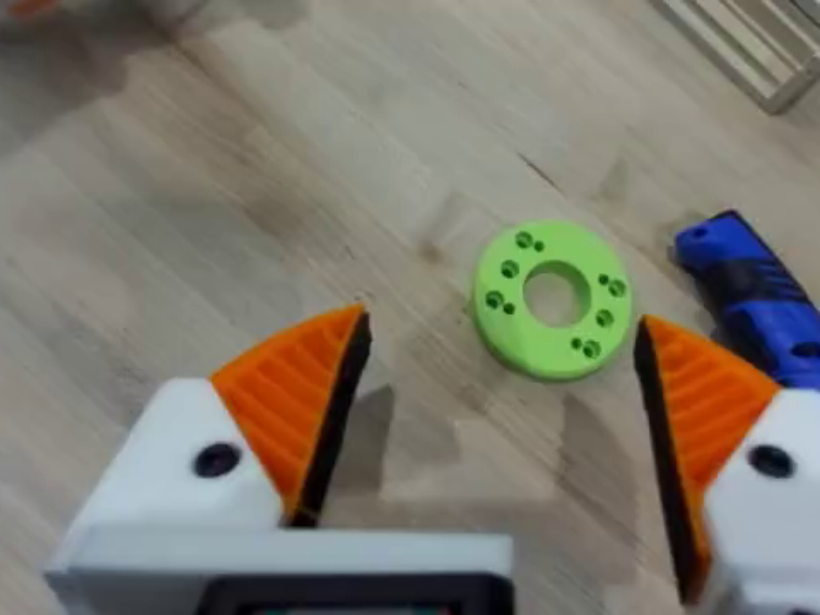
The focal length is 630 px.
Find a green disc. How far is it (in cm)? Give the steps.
Position in the image: (557, 352)
Opposite edges: (472, 300), (631, 300)
Apparent size = 631 - 472 = 159 px
Real size ≈ 8.7 cm
Depth = focal length × real size / apparent size = 630 × 8.7 / 159 = 34.5 cm
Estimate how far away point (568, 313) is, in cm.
35.0
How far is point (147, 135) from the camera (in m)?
0.338
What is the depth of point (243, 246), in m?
0.330
